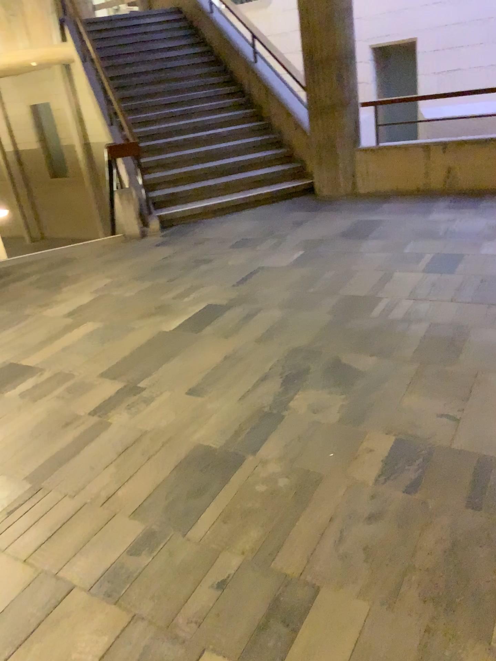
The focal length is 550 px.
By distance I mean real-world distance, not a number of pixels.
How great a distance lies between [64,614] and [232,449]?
865mm

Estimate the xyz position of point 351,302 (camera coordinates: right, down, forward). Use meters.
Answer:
(0.66, -0.13, 3.47)

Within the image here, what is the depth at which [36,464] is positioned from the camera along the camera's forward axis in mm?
2375

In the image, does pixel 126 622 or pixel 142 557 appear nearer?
pixel 126 622

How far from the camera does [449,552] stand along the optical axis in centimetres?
165

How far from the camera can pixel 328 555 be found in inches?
67.3

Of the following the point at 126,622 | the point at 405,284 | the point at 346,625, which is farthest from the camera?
the point at 405,284

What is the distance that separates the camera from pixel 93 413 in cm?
270

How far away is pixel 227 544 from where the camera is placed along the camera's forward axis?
181 centimetres

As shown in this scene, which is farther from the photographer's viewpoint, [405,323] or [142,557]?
[405,323]

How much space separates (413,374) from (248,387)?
794 mm

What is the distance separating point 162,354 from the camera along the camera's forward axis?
3193 millimetres

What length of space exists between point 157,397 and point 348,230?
2.80 m

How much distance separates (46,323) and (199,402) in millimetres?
1800

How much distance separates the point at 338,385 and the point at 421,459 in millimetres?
645

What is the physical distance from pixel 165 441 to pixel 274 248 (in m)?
2.66

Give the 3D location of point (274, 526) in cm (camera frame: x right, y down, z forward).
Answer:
(9, 69, 185)

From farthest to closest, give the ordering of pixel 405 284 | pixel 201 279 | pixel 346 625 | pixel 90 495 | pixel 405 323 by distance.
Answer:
pixel 201 279
pixel 405 284
pixel 405 323
pixel 90 495
pixel 346 625

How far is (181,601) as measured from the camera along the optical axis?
1.63 metres

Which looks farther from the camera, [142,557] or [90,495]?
[90,495]

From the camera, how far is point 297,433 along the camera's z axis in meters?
2.31

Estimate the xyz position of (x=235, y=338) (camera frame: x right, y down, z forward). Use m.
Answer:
(-0.07, 0.09, 3.24)

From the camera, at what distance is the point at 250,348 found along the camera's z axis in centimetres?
309
